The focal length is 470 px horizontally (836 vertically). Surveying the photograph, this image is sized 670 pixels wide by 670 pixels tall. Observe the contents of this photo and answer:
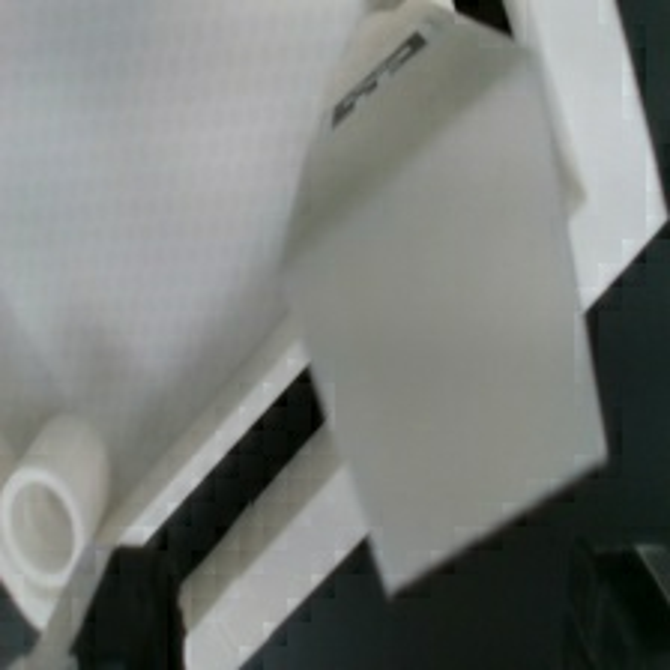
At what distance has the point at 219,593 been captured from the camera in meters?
0.201

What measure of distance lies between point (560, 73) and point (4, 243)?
210 millimetres

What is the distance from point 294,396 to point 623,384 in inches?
5.54

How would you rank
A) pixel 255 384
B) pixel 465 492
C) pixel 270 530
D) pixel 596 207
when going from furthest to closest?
pixel 270 530 > pixel 255 384 > pixel 596 207 > pixel 465 492

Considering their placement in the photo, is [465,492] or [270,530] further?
[270,530]

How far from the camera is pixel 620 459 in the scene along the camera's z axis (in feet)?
0.691

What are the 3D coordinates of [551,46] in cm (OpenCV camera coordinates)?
(6.5, -4.9, 14.5)

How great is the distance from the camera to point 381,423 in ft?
0.217

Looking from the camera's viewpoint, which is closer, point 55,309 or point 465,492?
point 465,492

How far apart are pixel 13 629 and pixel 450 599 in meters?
0.219

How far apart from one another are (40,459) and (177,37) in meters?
0.110

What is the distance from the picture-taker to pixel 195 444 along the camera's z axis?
0.626ft

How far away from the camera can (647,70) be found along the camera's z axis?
173mm

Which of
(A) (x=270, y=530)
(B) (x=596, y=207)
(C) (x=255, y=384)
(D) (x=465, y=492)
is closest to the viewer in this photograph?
(D) (x=465, y=492)

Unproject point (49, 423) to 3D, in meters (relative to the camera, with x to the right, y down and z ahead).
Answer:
(-0.125, 0.023, 0.203)

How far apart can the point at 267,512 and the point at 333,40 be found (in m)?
0.113

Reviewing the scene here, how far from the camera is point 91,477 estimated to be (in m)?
0.199

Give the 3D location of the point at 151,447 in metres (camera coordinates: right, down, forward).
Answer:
(-0.084, 0.029, 0.211)

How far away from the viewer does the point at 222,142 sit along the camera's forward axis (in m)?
0.181

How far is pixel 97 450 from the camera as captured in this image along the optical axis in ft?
0.677

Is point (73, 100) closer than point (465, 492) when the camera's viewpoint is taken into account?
No

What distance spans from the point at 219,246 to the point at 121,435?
69 millimetres

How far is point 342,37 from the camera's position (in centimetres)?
17.1
